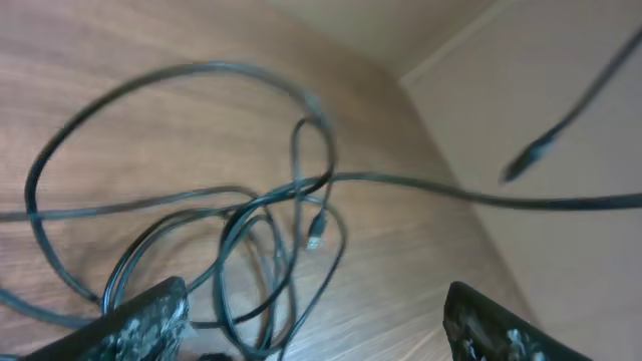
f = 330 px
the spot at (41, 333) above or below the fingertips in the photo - below
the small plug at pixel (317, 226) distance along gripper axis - 0.196 metres
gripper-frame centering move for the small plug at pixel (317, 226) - left by 0.004 metres / down by 0.107 metres
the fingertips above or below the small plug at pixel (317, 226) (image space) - below
